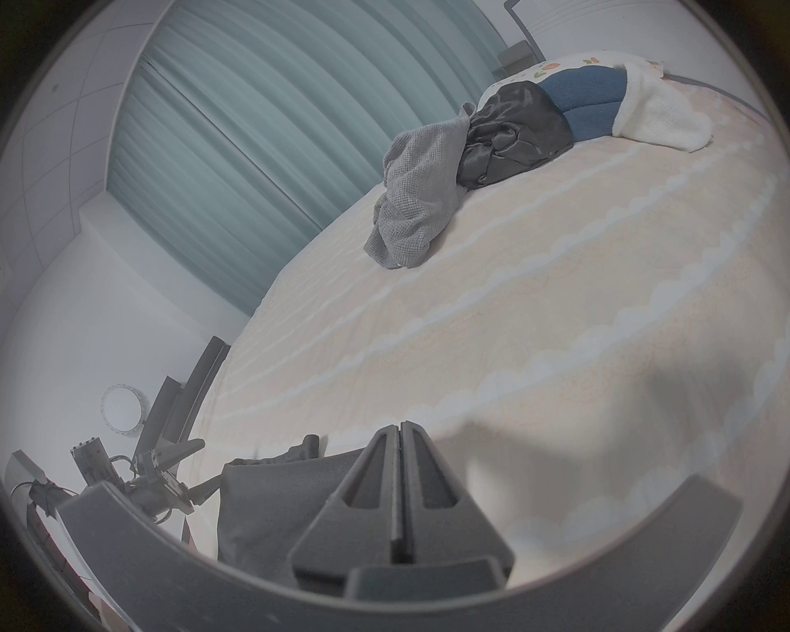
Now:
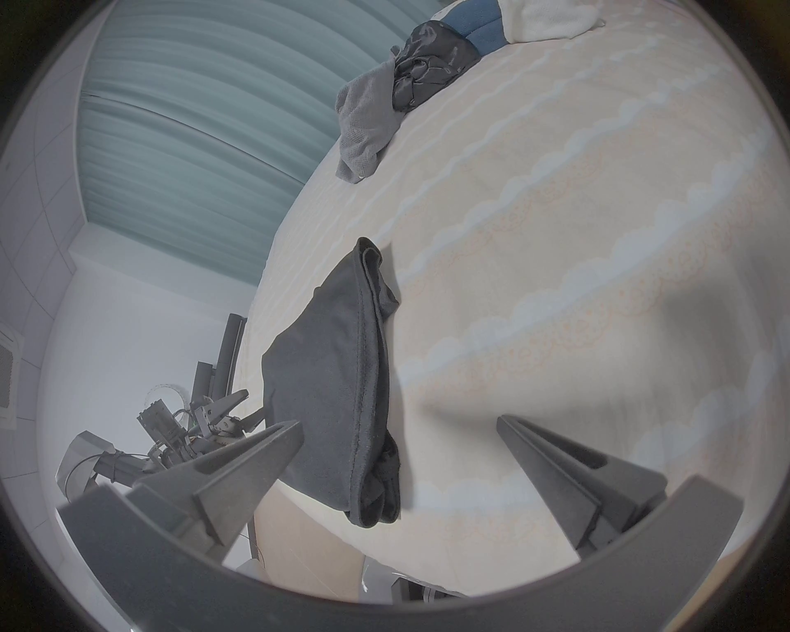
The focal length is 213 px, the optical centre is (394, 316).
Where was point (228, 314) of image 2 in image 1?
[212, 336]
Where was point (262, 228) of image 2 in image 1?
[269, 261]
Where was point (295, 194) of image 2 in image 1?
[310, 237]
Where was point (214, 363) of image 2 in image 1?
[183, 382]
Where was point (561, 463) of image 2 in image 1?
on the gripper
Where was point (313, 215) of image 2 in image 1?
[323, 281]
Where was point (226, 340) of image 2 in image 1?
[202, 363]
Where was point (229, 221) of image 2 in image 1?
[239, 244]
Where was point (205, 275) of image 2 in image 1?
[201, 289]
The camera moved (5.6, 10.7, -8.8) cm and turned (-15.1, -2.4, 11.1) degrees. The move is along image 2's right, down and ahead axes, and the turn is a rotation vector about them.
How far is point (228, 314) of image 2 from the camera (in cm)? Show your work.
In image 1: (212, 336)
Lens distortion: too large to triangulate
Depth by eye: about 212.2 cm
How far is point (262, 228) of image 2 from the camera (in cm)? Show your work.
In image 1: (269, 261)
Lens distortion: too large to triangulate
Depth by eye: about 170.7 cm
